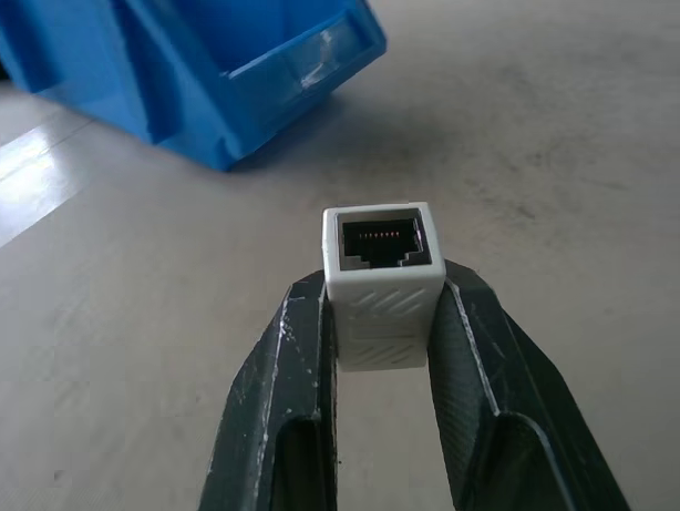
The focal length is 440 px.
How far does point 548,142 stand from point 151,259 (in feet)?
0.639

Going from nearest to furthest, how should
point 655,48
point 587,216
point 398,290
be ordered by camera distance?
1. point 398,290
2. point 587,216
3. point 655,48

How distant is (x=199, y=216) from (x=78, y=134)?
0.320 ft

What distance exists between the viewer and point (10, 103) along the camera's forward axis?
243 mm

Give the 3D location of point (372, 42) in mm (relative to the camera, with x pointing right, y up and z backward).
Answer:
(16, 105, -216)

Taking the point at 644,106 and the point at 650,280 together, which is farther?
the point at 644,106

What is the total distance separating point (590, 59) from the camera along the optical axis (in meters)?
0.291

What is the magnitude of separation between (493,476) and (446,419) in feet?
0.042

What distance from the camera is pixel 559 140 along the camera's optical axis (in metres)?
0.223

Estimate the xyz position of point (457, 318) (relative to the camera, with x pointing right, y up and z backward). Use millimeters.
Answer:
(19, -10, -71)

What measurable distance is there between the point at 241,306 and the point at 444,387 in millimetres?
89

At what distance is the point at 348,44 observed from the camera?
0.206 metres

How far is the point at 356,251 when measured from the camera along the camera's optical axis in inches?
3.39

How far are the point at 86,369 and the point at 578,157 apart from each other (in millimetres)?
224

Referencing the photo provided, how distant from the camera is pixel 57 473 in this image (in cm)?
10.9

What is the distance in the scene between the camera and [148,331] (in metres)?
0.140

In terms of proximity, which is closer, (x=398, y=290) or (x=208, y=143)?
(x=398, y=290)

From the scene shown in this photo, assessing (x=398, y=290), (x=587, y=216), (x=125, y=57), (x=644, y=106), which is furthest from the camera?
(x=644, y=106)

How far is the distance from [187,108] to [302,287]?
0.122 meters

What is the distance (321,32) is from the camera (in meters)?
0.196

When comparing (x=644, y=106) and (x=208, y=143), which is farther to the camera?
(x=644, y=106)

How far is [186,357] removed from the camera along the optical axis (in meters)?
0.134

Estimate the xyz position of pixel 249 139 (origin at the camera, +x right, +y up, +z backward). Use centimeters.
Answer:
(-3.4, 4.4, -16.4)
